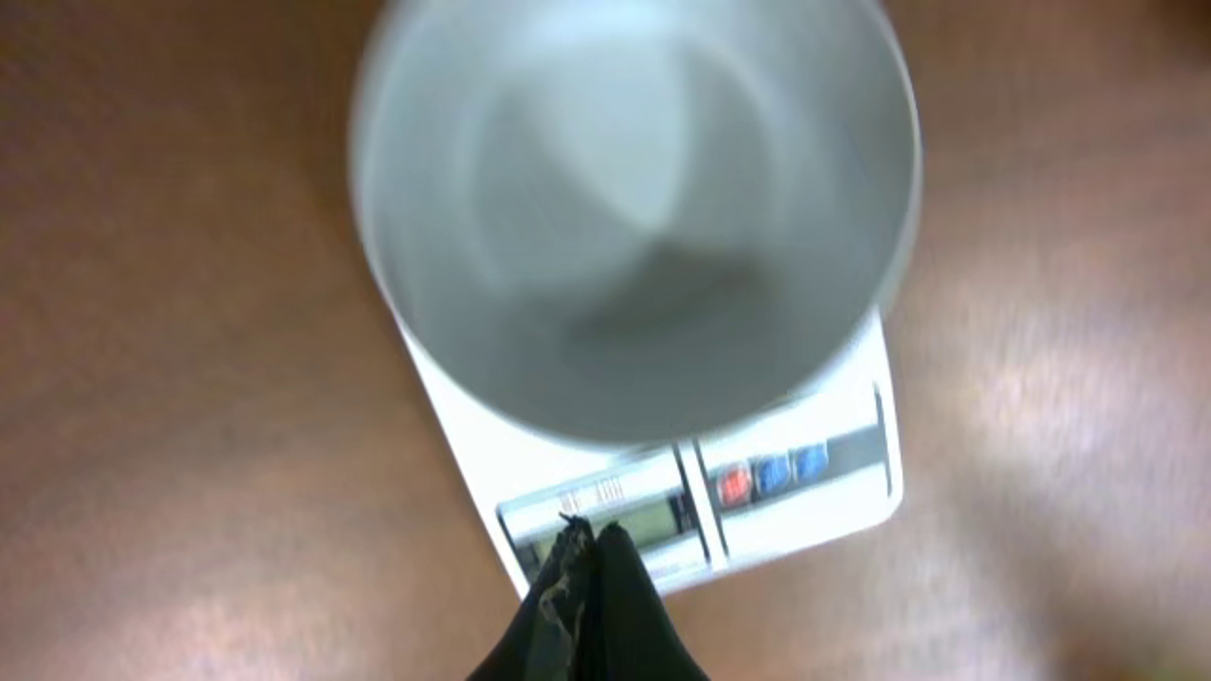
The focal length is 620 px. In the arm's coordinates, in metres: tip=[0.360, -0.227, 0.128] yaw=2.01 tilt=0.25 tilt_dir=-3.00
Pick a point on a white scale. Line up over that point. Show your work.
White scale: pixel (729, 498)
Going straight down, the gripper lands at: (585, 437)
Error right in the picture ≈ 0.056 m
Error up in the picture ≈ -0.051 m
Picture right, in the arm's axes = (cos(yaw), sin(yaw)) = (cos(2.01), sin(2.01)) = (-0.425, 0.905)
Picture up, in the arm's axes = (-sin(yaw), cos(yaw)) = (-0.905, -0.425)
Move = error right · picture right + error up · picture up = 0.056 · (-0.425, 0.905) + (-0.051) · (-0.905, -0.425) = (0.022, 0.072) m
Target = tip + move = (0.360, -0.227) + (0.022, 0.072) = (0.382, -0.155) m
Distance to move = √(0.022² + 0.072²) = 0.075 m
Lined up already (within 0.02 m)? 0.075 ≥ 0.02, so no
